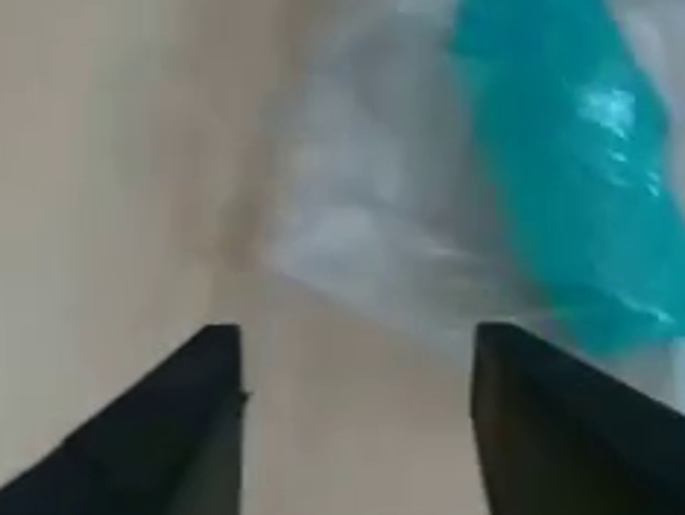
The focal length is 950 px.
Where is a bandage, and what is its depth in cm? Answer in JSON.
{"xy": [584, 182], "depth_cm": 22.1}
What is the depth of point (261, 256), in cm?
24.4
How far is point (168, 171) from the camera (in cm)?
25.2
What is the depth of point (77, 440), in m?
0.076
